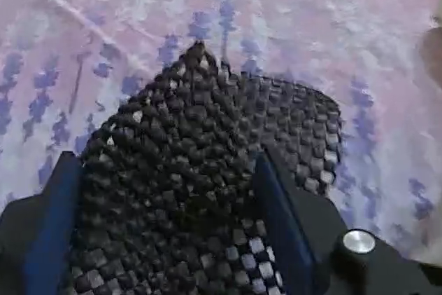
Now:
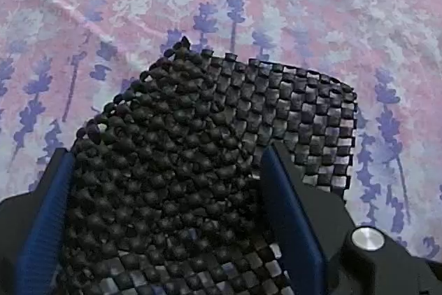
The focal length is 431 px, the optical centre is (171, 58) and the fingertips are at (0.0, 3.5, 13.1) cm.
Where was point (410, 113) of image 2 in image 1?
[382, 115]
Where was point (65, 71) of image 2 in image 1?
[71, 68]
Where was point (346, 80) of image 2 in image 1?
[326, 86]
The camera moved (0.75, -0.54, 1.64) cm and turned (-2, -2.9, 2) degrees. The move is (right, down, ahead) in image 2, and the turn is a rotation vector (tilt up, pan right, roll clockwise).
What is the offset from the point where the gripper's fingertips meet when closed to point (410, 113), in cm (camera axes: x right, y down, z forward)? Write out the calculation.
Same point in image 1: (382, 115)
Lens distortion: significant, but it mostly cancels in the depth
Corrected for the turn = (382, 115) rotated by (2, 2.9, -2) degrees = (411, 93)
Parallax in y = 93 − 113 = -20 px
Pixels from centre = 93 − 58 = 35 px
Depth = (focal length × move down − pixels from centre × move ahead) / parallax = (431 × (-0.54) − 35 × 1.64) / (-20) = (-232.74 − 57.4) / (-20) = -290.14 / (-20) = 14.5 cm
Right of the camera ≈ 9.1 cm
Down from the camera ≈ 2.1 cm
Offset = (right, down, depth) − fingertips = (9.1, 2.1, 14.5) − (0.0, 3.5, 13.1) = (9.1, -1.4, 1.4) cm
Would closing now pinch that exact spot? no
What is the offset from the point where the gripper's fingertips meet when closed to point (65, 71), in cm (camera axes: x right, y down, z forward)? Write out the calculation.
Same point in image 1: (71, 68)
Lens distortion: small
Corrected for the turn = (71, 68) rotated by (2, 2.9, -2) degrees = (94, 56)
Parallax in x = 94 − 65 = 29 px
Pixels from centre = 94 − 171 = -77 px
Depth = (focal length × move right − pixels from centre × move ahead) / parallax = (431 × 0.75 − (-77) × 1.64) / 29 = (323.25 − (-126.28)) / 29 = 449.53 / 29 = 15.5 cm
Right of the camera = (x − centre x) × depth / focal length = (65 − 171) × 15.5 / 431 = -3.8 cm
Down from the camera = (y − centre y) × depth / focal length = (71 − 58) × 15.5 / 431 = 0.5 cm
Offset = (right, down, depth) − fingertips = (-3.8, 0.5, 15.5) − (0.0, 3.5, 13.1) = (-3.8, -3.0, 2.4) cm
Would closing now pinch that exact spot? no
